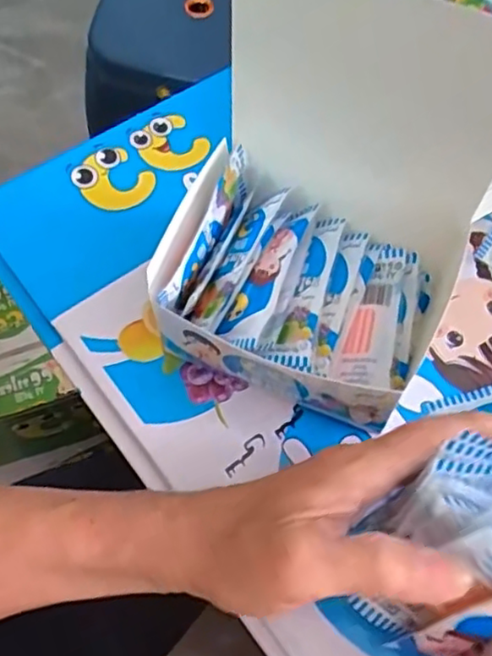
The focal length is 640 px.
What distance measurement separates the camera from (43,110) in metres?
1.330

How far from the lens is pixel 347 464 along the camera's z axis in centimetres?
28.0

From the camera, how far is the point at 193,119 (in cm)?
48.3

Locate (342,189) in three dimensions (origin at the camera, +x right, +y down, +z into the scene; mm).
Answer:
(58, -82, 385)

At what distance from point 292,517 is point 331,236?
0.623 feet

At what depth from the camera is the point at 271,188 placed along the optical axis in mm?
389

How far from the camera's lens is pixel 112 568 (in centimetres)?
27.9

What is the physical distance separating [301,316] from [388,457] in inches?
4.38

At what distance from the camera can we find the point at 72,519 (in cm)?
28.4

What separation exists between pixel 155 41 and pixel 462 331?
0.681m

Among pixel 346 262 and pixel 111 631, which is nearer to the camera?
pixel 346 262

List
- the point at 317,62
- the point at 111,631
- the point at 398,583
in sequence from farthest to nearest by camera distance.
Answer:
1. the point at 111,631
2. the point at 317,62
3. the point at 398,583

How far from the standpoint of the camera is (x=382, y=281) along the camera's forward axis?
1.262 ft

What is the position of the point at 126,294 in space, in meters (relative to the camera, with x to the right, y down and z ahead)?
(-0.076, -0.021, 0.411)

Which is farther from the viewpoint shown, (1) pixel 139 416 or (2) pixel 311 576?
(1) pixel 139 416

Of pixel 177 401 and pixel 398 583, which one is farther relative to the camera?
pixel 177 401

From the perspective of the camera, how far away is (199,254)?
35.4cm

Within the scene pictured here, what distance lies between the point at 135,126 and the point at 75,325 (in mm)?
167

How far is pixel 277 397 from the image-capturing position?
38.8 cm

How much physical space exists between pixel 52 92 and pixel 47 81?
2.4 cm

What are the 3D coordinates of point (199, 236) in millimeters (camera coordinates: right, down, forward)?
(-25, -49, 349)

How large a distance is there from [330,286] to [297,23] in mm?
142

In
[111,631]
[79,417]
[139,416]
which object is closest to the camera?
[139,416]
